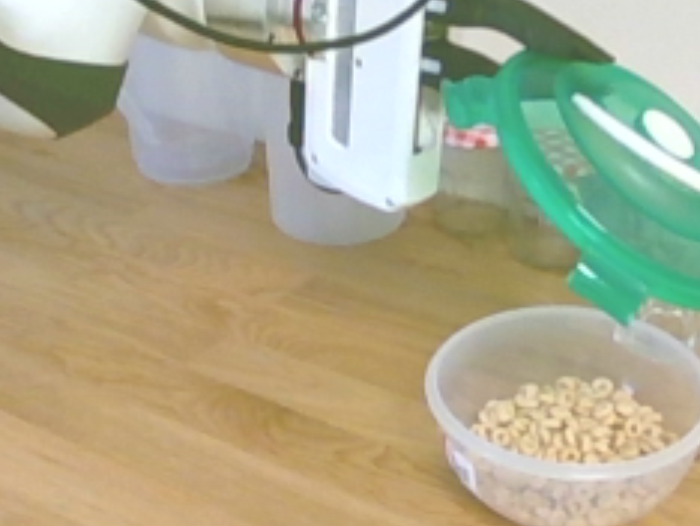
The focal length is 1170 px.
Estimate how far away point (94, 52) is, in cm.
58.8
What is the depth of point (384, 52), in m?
0.606
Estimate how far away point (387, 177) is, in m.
0.630
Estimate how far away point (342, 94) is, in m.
0.634
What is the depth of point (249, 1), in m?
0.615
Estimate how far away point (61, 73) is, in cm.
57.7
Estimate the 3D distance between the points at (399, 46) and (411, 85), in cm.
2.1
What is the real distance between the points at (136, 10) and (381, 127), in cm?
14.0
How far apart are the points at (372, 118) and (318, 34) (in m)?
0.053
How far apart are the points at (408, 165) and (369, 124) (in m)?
0.031
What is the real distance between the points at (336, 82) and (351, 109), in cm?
1.8
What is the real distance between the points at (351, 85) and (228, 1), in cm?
7.9
